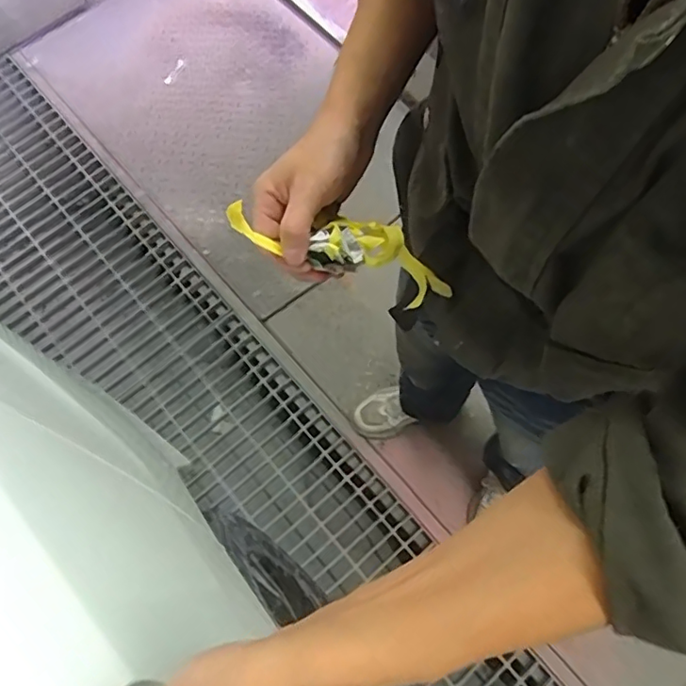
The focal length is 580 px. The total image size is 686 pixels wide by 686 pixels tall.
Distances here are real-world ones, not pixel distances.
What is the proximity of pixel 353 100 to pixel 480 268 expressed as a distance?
16.7 centimetres

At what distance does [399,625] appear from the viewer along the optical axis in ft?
0.865

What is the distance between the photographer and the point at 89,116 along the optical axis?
1590 mm

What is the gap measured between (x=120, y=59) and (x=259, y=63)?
39.3cm

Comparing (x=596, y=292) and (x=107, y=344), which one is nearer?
(x=596, y=292)

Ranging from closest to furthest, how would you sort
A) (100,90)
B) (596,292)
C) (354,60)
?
(596,292)
(354,60)
(100,90)

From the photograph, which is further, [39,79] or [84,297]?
[39,79]

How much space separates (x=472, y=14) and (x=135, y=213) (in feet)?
4.481

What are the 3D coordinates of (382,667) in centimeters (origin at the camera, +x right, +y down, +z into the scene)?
(1.8, 14.6, 25.8)

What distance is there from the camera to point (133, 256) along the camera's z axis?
1.485 m

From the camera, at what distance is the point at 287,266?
432mm

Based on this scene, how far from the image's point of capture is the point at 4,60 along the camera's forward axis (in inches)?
63.20

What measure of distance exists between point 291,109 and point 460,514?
1.179 m

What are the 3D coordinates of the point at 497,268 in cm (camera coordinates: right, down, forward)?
(9.7, -4.7, 36.4)

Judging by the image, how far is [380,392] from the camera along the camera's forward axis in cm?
135.7

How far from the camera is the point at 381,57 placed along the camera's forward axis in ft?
1.375

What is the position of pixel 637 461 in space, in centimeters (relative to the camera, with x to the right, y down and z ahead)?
(13.2, 5.3, 25.7)

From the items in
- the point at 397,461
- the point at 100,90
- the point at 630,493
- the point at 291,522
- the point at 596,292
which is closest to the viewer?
the point at 630,493

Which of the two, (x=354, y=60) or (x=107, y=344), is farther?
(x=107, y=344)

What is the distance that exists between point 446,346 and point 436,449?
90.6 centimetres

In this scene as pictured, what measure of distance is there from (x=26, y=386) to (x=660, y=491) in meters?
0.785

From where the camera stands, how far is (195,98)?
5.363 feet

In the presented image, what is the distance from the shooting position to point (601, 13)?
233 millimetres
